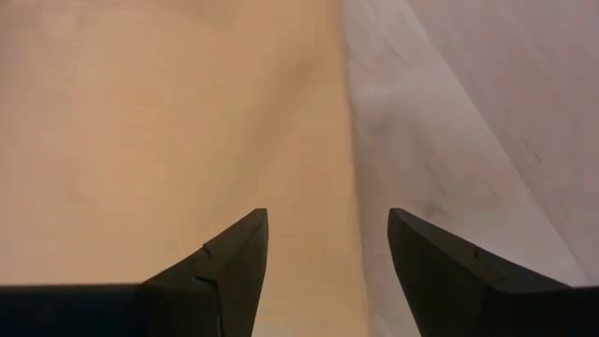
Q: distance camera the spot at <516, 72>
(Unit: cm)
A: 13.6 cm from the camera.
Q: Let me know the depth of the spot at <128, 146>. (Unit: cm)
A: The spot at <128, 146> sits about 19.7 cm away.
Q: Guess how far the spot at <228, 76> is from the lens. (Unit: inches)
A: About 6.8 in from the camera.
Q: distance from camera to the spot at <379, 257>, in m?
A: Its depth is about 0.163 m.
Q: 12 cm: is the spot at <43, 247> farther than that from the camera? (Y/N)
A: Y
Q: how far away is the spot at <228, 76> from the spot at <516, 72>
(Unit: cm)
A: 14.3 cm
